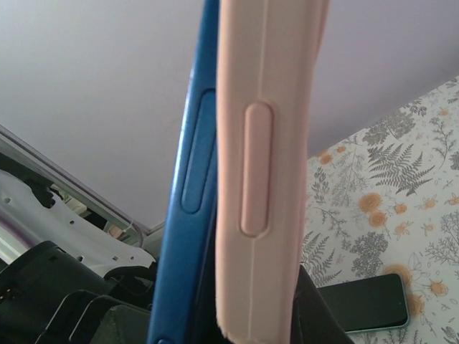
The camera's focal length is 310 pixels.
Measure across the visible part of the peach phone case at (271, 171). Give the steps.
Real size ≈ 1.4 cm
Endpoints: (218, 169), (306, 173)
Apparent size = √((306 − 218)² + (173 − 169)²) = 88 px
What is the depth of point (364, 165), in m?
0.60
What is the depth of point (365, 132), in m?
0.66
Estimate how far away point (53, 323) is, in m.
0.14
